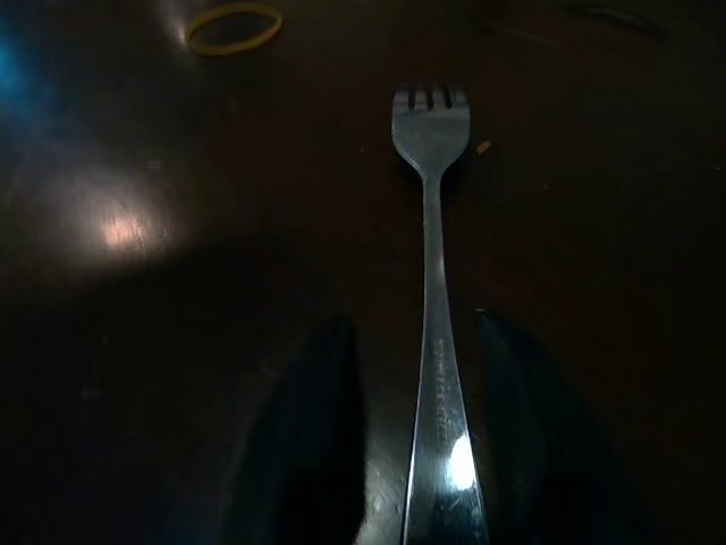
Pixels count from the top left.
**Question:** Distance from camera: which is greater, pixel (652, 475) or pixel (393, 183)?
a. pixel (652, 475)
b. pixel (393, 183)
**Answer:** b

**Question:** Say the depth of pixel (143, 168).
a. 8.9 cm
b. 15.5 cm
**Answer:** b

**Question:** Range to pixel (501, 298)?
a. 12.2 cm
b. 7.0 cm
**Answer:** a

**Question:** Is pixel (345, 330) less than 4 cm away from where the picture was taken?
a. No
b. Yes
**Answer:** a

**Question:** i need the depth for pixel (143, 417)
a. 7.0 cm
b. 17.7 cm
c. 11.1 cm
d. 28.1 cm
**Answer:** c

